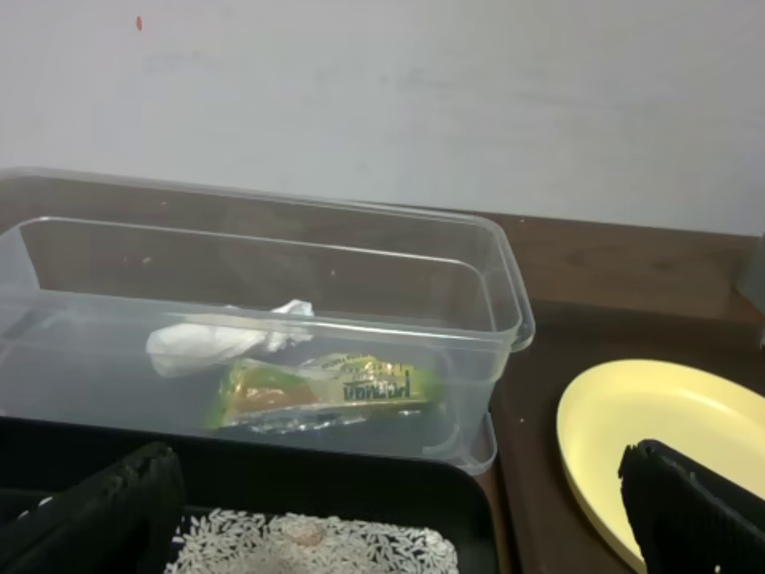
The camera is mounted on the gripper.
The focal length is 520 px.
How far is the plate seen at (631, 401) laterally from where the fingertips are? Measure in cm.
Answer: 16.0 cm to the right.
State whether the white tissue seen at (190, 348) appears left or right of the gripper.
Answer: Left.
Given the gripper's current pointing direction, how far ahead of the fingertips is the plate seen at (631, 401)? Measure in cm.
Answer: 21.7 cm.
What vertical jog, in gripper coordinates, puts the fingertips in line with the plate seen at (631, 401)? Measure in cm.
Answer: 15.6 cm down.
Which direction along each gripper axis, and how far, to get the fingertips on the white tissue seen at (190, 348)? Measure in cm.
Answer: 10.2 cm to the left, 6.4 cm down, 14.1 cm forward.
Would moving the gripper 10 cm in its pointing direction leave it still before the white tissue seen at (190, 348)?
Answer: Yes.
